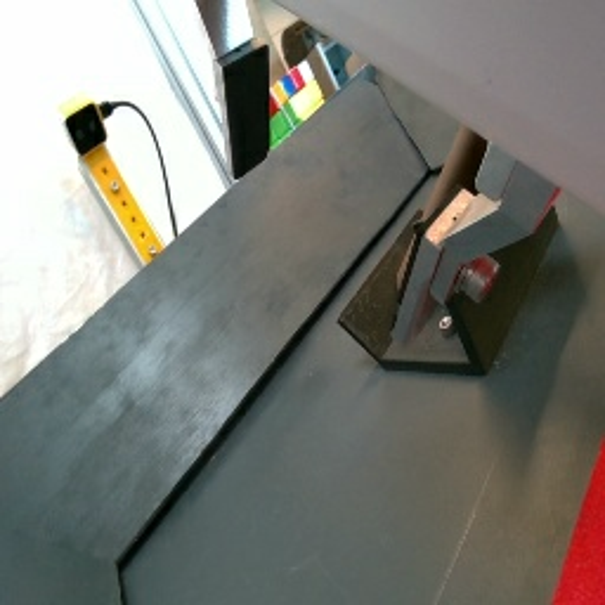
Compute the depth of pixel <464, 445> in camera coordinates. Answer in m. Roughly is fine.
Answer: Around 0.18 m
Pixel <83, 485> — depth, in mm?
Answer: Around 336 mm
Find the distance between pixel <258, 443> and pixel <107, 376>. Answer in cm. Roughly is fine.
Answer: Around 19 cm
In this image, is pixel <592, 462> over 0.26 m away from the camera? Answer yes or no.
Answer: No
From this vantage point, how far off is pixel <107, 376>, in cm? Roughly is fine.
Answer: Around 39 cm
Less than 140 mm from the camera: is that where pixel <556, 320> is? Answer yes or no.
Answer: No
